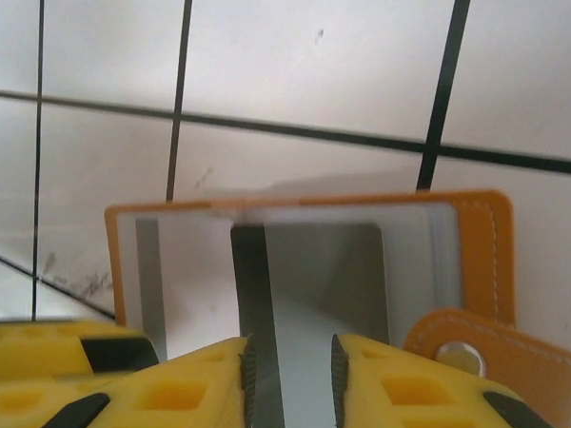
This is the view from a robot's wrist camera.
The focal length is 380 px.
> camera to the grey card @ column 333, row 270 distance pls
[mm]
Roughly 109 millimeters from the viewpoint.
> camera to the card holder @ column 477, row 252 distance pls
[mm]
Roughly 91 millimeters from the viewpoint.
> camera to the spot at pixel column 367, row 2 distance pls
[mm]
Roughly 113 millimeters from the viewpoint.
